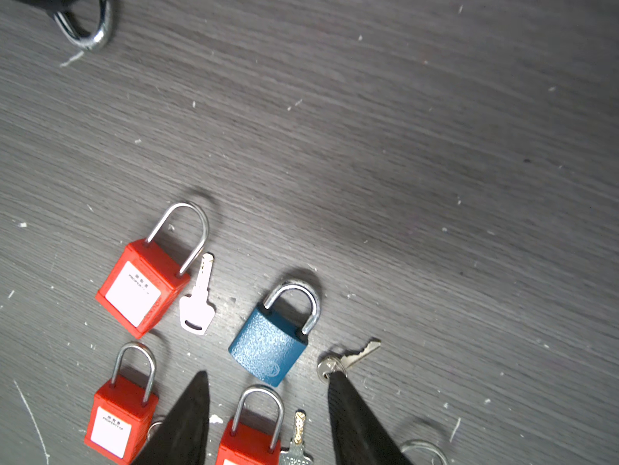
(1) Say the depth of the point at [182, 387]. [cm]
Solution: 17.6 centimetres from the camera.
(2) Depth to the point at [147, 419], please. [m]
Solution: That's 0.171 metres.
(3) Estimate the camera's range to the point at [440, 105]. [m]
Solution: I'd say 0.139 metres.
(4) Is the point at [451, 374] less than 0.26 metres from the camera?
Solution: Yes.
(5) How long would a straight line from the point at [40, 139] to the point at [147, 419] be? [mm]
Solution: 197 millimetres or so.
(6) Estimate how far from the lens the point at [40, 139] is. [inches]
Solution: The depth is 5.9 inches.
